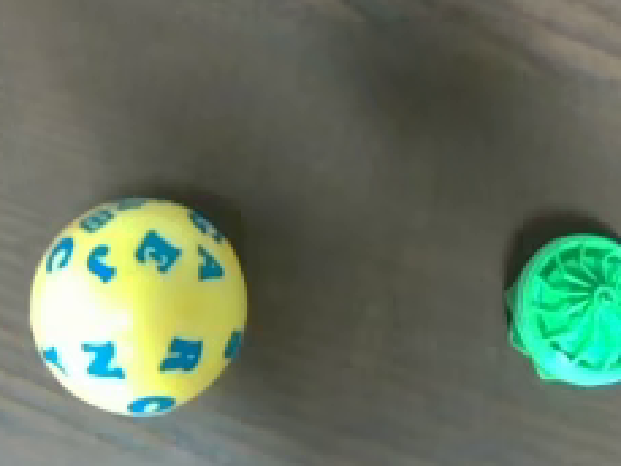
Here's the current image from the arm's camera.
The camera is separated from the spot at [12, 380] by 0.31 m.
As the crow flies, the spot at [332, 153] to the spot at [486, 50] is 0.08 m.
The distance from the spot at [616, 391] to the spot at [101, 17] is 0.24 m.
By my estimate, the spot at [294, 464] is 0.31 m from the camera.
